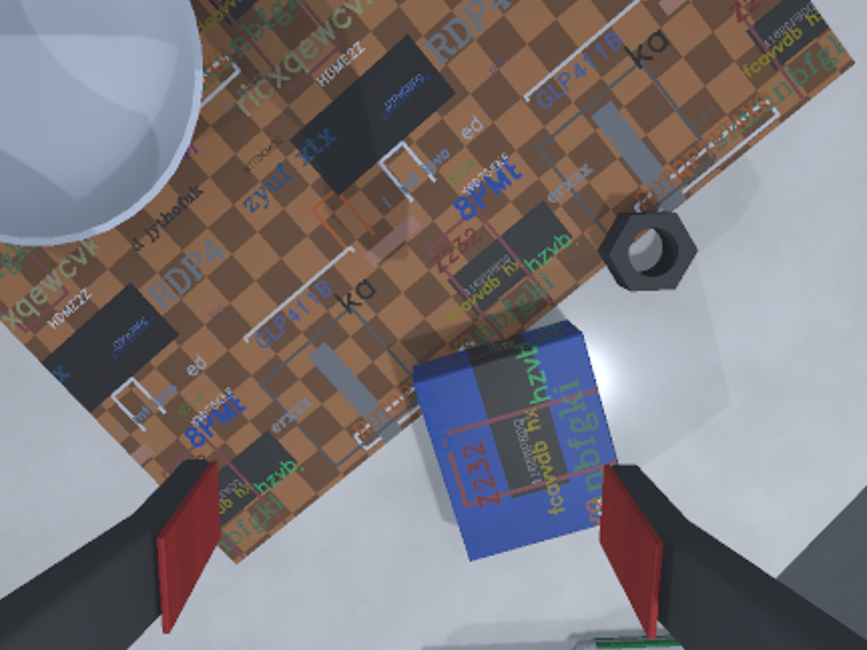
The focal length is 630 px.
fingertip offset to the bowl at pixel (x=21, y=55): left: 16 cm; up: 13 cm; forward: 13 cm
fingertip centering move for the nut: right: 11 cm; up: 4 cm
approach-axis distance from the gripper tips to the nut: 12 cm
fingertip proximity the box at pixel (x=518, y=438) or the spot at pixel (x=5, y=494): the box
